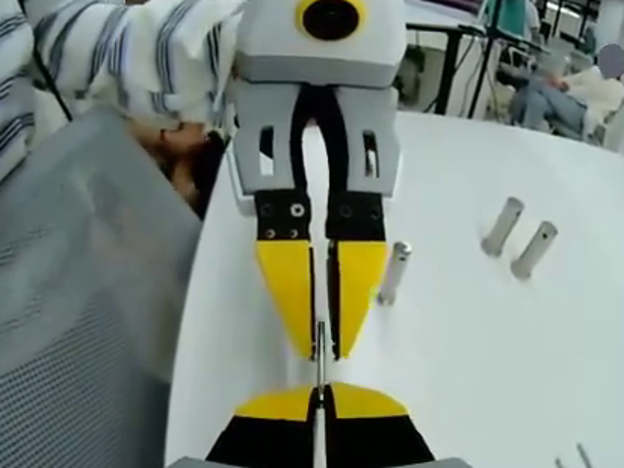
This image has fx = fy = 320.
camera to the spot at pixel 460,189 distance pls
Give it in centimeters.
Roughly 37.1 centimeters.

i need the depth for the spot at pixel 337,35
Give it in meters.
Roughly 0.112 meters from the viewpoint.

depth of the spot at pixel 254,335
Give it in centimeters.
Roughly 23.2 centimeters from the viewpoint.

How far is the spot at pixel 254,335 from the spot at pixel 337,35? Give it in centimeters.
Around 20.6 centimeters.

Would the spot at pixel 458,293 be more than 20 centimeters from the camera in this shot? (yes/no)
yes

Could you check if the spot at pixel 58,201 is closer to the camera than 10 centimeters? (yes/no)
no

